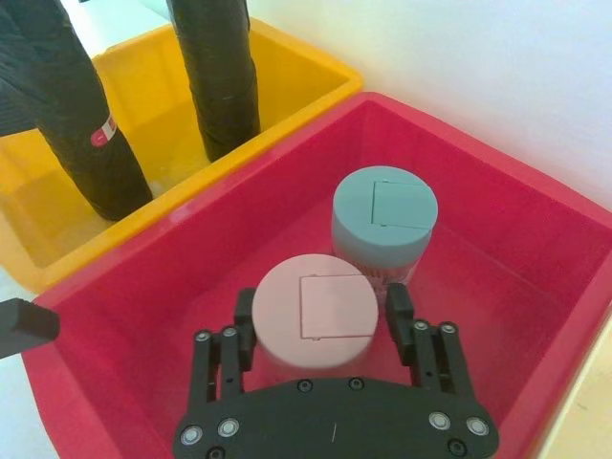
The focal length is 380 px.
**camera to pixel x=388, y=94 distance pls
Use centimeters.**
about 29.1cm

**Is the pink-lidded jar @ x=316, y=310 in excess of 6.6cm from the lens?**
yep

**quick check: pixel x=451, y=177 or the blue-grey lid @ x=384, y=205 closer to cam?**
the blue-grey lid @ x=384, y=205

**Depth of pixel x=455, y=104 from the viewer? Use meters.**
about 0.257m

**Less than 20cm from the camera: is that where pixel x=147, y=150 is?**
nope

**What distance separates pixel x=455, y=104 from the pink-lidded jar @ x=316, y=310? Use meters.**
about 0.189m

